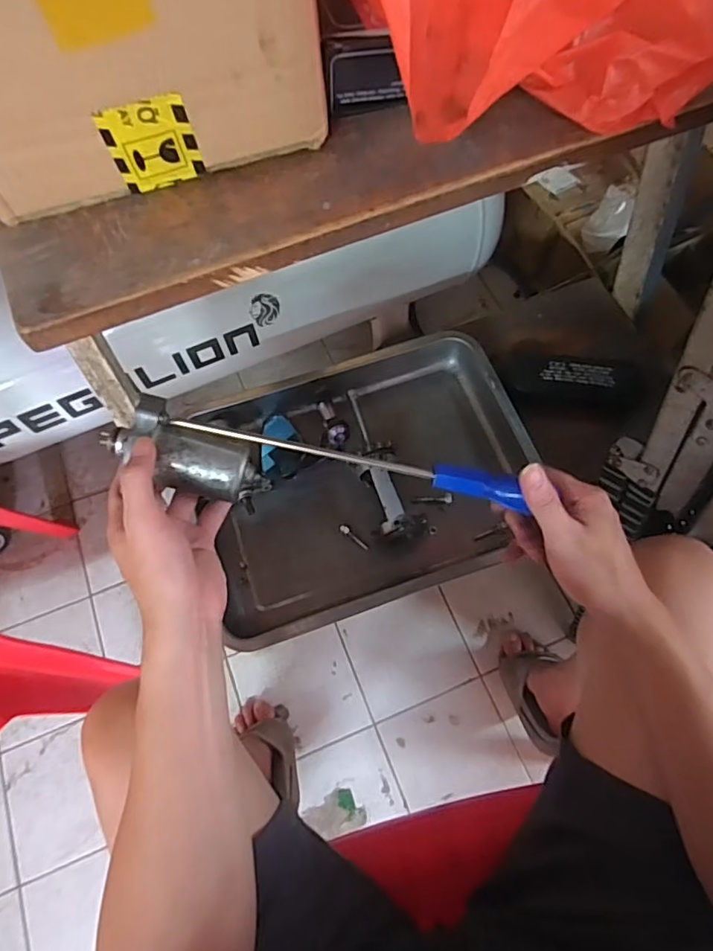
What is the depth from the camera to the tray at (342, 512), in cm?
65.3
